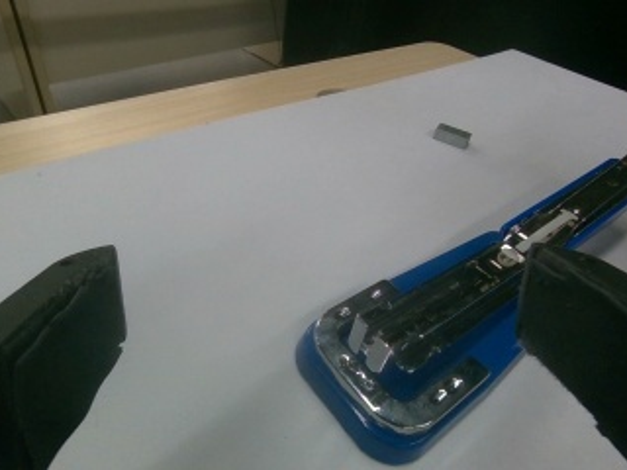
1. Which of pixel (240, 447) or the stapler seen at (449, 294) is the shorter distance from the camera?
Pixel (240, 447) and the stapler seen at (449, 294) differ in depth, and the closer of them is pixel (240, 447).
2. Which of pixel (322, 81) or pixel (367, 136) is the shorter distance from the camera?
Pixel (322, 81) and pixel (367, 136) differ in depth, and the closer of them is pixel (367, 136).
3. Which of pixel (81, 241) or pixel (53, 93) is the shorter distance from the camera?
Pixel (81, 241) and pixel (53, 93) differ in depth, and the closer of them is pixel (81, 241).
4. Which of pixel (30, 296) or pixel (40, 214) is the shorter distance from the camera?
Pixel (30, 296) and pixel (40, 214) differ in depth, and the closer of them is pixel (30, 296).
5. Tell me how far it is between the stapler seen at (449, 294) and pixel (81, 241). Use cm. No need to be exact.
Between the stapler seen at (449, 294) and pixel (81, 241), the distance is 16 centimetres.
